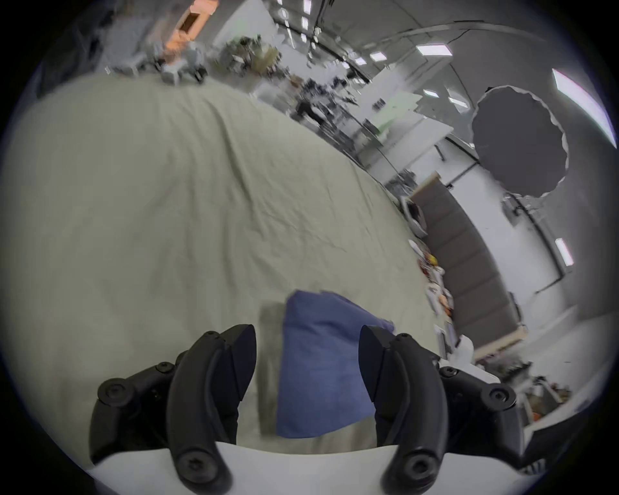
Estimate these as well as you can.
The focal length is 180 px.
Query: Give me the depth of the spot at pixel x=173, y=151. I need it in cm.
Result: 20.0 centimeters.
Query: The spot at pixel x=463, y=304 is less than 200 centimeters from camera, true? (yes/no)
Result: Yes.
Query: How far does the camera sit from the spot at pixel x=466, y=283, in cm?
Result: 72.2 centimeters.
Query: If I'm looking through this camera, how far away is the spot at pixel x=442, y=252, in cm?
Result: 89.2 centimeters.
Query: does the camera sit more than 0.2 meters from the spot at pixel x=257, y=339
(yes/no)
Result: No.
